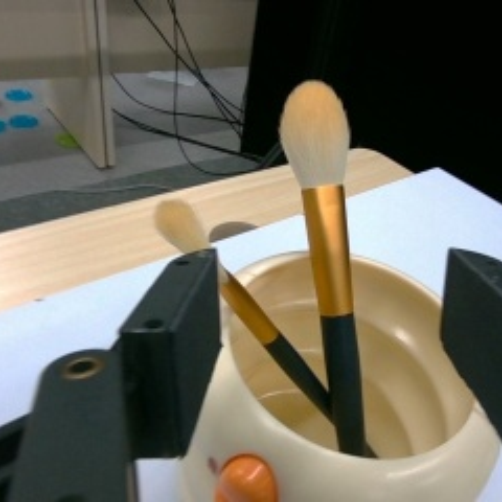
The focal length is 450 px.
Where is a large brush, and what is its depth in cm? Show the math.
Pixel: (329, 260)
Opposite edges: (311, 80), (328, 393)
Span in the image = √((328 − 311)² + (393 − 80)²) = 313 px
Physical span ≈ 10.8 cm
Distance = focal length × physical span / span in the image = 450 × 10.8 / 313 = 15.5 cm
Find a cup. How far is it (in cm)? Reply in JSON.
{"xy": [419, 440], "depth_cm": 17.2}
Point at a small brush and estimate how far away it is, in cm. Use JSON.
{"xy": [195, 229], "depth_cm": 10.0}
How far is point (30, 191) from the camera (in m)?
1.410
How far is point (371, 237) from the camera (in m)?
0.360
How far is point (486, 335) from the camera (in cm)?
8.5
